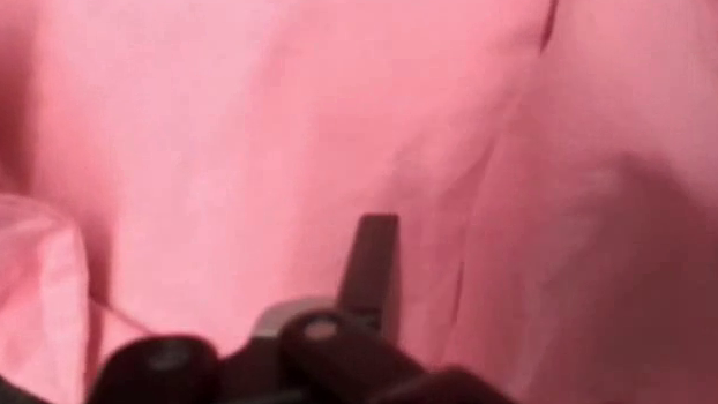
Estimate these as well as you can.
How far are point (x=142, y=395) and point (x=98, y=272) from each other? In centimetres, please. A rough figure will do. 13
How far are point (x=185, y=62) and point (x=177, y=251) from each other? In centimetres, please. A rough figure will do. 5
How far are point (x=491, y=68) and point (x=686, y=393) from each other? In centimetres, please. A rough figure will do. 9
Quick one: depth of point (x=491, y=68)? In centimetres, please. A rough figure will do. 21
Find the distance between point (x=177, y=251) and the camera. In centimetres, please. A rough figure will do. 23
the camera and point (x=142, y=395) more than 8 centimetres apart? Yes.
